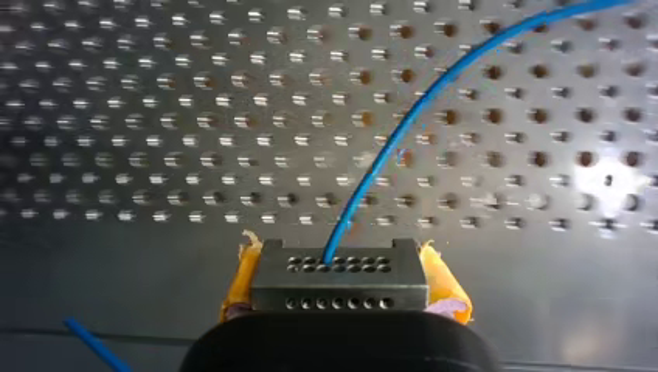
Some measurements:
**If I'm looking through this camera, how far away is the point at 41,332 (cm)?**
27.0

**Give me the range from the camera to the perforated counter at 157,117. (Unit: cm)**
24.4

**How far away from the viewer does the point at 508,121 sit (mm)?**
218

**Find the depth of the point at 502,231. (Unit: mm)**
223

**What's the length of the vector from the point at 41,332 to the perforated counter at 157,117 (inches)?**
5.7

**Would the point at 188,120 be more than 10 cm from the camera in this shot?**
yes

